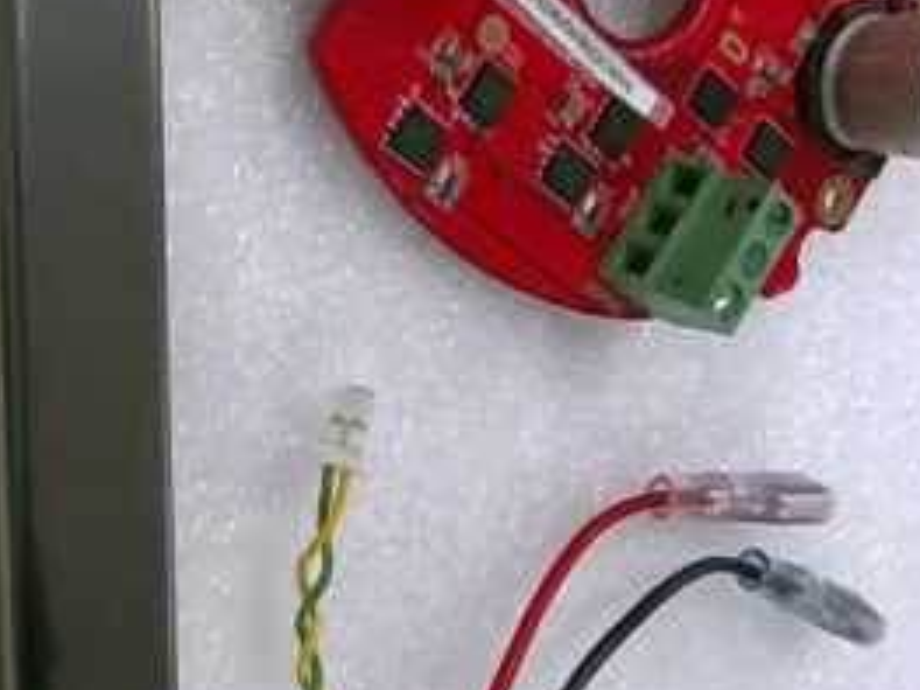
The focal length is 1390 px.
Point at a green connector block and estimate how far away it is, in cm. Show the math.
Position in the image: (694, 239)
Edge pixels: (662, 317), (740, 176)
Size in pixels = √((740 - 662)² + (317 - 176)²) = 161 px
True size ≈ 1.6 cm
Depth = focal length × true size / size in pixels = 1390 × 1.6 / 161 = 13.8 cm
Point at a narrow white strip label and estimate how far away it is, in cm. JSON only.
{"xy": [554, 22], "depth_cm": 13.7}
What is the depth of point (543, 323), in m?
0.149
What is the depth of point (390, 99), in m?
0.132
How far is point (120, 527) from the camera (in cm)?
9.6
